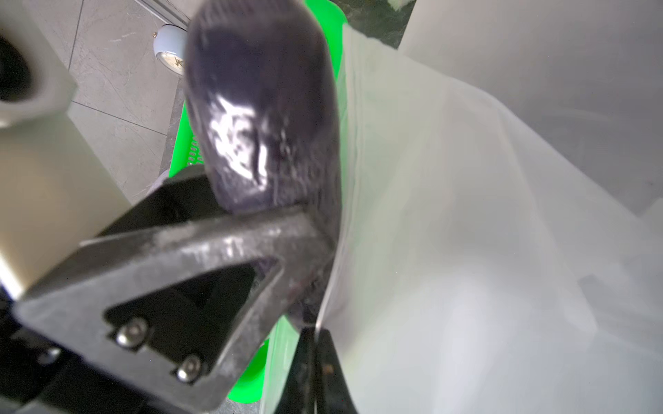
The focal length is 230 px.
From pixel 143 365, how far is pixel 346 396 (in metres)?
0.058

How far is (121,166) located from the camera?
0.606 meters

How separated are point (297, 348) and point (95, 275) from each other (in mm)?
61

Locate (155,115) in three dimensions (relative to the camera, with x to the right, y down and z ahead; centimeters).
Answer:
(-45.6, -24.0, 64.9)

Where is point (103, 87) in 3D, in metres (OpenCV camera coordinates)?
(-0.514, -0.266, 0.553)

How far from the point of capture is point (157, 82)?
64.0 cm

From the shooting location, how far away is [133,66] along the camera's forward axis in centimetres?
59.2

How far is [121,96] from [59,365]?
0.738 meters

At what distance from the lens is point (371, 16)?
0.924ft

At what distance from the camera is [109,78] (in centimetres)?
55.9

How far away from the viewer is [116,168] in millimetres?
599

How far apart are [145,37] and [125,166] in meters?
0.316

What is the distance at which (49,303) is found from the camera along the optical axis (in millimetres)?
54

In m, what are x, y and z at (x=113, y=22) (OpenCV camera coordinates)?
(-0.485, -0.406, 0.546)

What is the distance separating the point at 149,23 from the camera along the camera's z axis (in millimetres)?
602

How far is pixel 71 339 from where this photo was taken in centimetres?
5.8

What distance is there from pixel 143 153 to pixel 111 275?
74.5 centimetres
